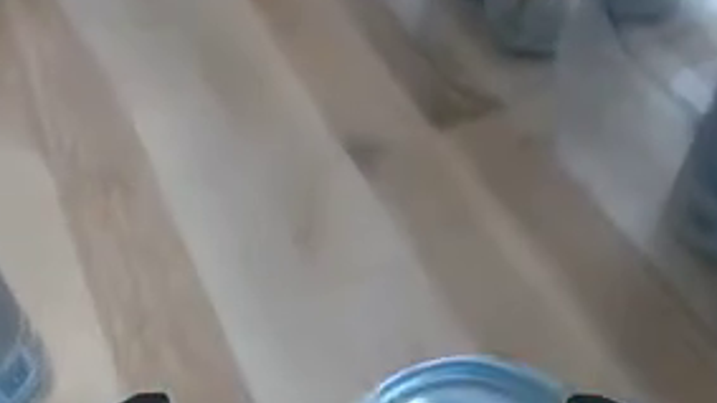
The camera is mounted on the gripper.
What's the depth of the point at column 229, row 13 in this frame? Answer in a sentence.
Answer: The estimated depth of the point at column 229, row 13 from the camera is 0.472 m.
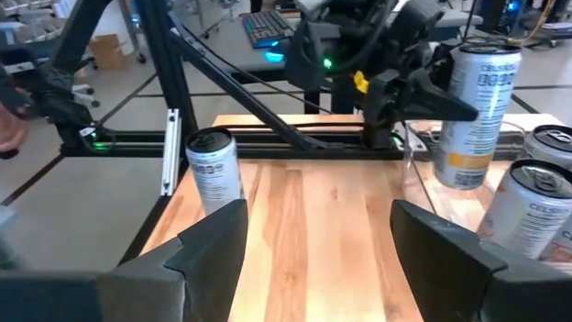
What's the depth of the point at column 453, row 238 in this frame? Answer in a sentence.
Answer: The estimated depth of the point at column 453, row 238 from the camera is 0.074 m.
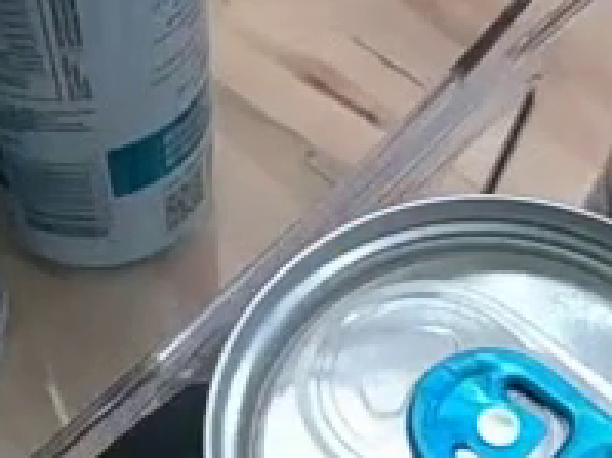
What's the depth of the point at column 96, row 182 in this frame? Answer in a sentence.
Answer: The estimated depth of the point at column 96, row 182 from the camera is 0.218 m.
